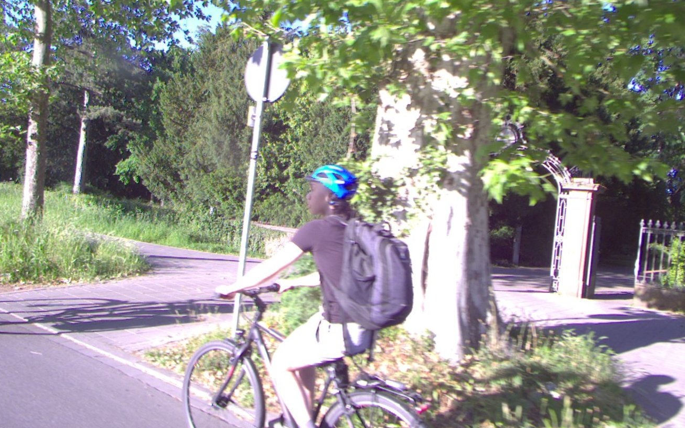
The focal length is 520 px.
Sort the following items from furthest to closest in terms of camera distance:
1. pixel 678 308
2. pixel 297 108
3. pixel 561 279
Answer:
1. pixel 561 279
2. pixel 678 308
3. pixel 297 108

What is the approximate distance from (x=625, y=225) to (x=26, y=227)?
38.2 m

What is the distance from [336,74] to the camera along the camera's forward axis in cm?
375

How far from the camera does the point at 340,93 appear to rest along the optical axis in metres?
4.67

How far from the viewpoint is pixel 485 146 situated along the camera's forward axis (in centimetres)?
492

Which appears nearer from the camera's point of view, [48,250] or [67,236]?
[48,250]

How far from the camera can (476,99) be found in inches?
186

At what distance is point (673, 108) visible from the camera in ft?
14.8

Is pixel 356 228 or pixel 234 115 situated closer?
pixel 356 228

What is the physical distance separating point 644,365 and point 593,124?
357cm

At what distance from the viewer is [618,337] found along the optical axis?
800 cm

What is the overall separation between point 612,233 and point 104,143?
55.6m

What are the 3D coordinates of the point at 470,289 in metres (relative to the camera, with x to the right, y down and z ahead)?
(1.17, 0.67, 4.74)

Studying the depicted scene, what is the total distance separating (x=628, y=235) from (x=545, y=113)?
1594 inches

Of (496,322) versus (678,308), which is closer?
(496,322)

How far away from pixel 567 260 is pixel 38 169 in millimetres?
13215

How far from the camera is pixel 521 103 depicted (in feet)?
14.7

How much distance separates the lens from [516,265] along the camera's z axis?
26049mm

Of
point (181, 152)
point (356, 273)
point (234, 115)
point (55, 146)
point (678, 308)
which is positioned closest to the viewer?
point (356, 273)

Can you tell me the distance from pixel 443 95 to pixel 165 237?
13.4 metres

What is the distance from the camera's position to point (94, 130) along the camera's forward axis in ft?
213

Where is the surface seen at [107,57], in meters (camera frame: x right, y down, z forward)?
(-5.62, -3.59, 12.47)

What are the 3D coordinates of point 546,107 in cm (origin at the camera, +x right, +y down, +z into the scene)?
(206, -104, 524)
